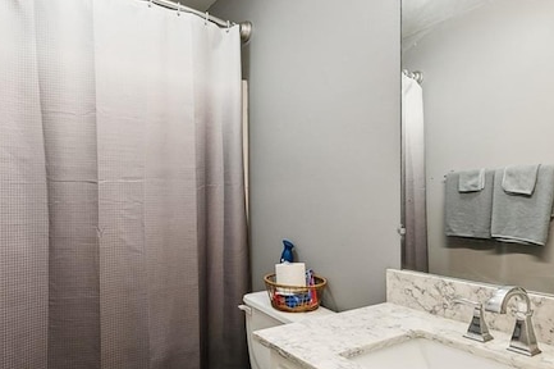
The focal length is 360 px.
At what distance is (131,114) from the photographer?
1.55m

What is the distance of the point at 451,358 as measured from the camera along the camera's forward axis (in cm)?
90

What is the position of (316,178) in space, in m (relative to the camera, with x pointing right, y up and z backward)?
(0.16, 0.02, -1.54)

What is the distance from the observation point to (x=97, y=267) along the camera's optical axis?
144cm

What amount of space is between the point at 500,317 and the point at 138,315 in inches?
51.5

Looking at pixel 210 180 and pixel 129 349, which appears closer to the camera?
pixel 129 349

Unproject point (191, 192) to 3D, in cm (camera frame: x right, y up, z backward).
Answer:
(-41, -4, -169)

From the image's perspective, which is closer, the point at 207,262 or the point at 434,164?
the point at 434,164

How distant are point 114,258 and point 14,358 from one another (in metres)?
0.50

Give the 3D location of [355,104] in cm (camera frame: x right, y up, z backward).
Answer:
(28, 29, -139)

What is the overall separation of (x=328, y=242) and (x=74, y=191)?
1057mm

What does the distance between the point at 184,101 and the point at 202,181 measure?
0.39 m

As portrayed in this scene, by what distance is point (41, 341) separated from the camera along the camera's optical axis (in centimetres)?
131

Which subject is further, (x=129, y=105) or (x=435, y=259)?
(x=129, y=105)

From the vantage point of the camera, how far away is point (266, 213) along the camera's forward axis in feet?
6.00

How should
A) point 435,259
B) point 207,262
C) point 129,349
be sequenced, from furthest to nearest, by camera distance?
point 207,262 > point 129,349 > point 435,259

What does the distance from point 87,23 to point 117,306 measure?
3.94ft

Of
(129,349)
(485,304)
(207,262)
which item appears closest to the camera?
(485,304)

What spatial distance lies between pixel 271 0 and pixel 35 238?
1.50 m

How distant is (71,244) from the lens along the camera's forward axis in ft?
4.63

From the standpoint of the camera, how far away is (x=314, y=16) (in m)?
1.57

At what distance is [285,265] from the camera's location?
4.67 ft

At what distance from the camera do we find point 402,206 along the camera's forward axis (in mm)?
1231
